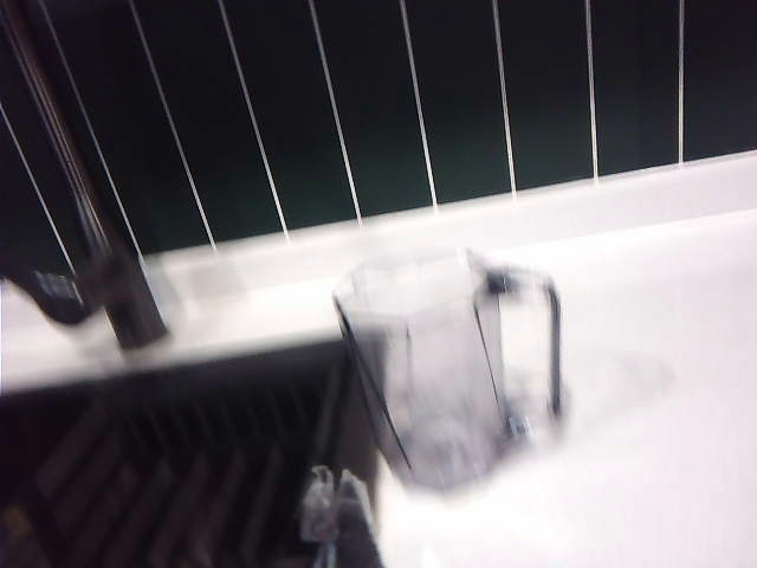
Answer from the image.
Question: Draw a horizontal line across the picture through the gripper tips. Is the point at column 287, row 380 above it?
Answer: yes

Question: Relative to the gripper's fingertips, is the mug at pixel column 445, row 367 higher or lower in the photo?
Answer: higher

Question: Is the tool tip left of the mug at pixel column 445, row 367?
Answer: yes

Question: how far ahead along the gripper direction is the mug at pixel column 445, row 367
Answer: 13.9 cm

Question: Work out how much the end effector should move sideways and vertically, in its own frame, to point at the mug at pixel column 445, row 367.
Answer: 3.5 cm right, 9.0 cm down

